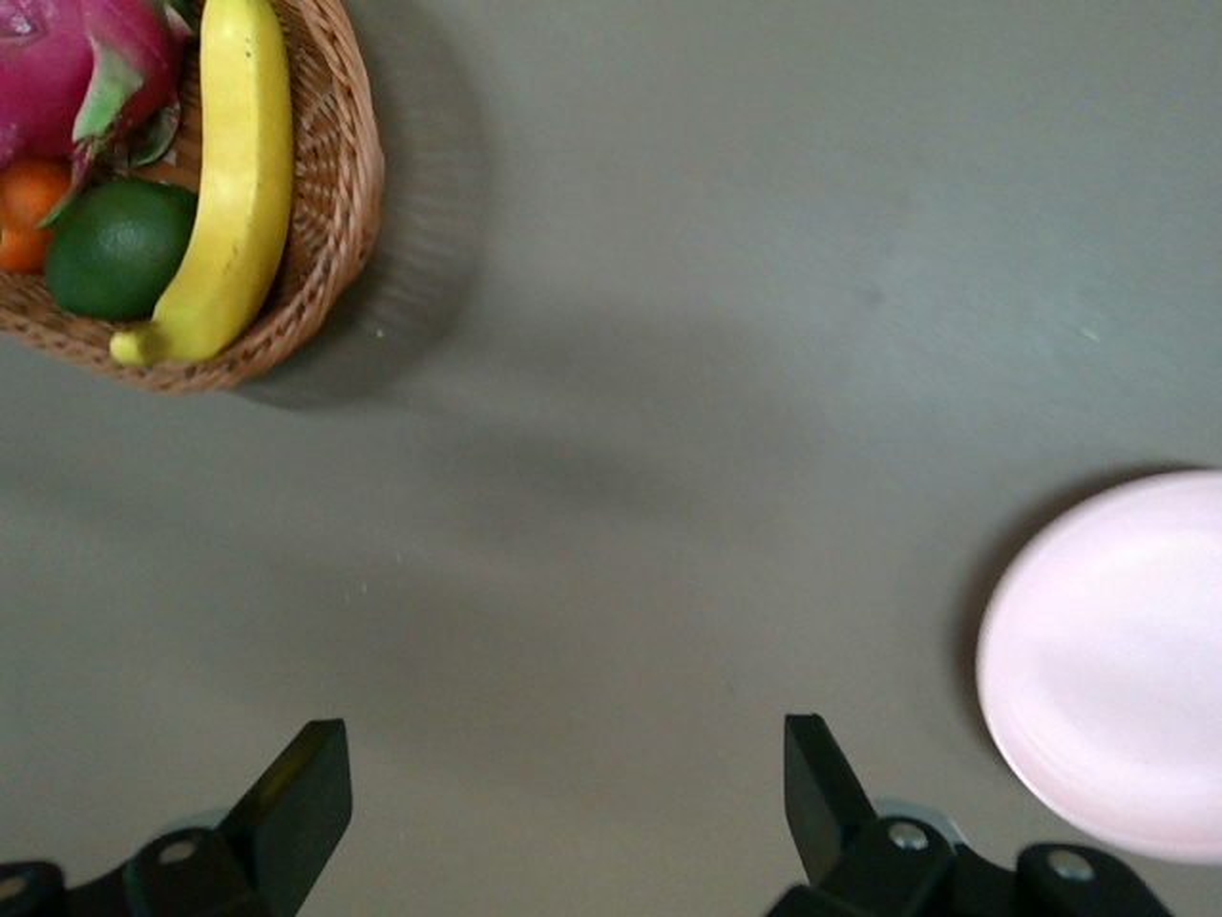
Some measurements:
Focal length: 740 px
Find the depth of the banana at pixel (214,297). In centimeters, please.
about 36.6cm
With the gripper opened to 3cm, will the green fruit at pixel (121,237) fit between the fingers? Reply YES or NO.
NO
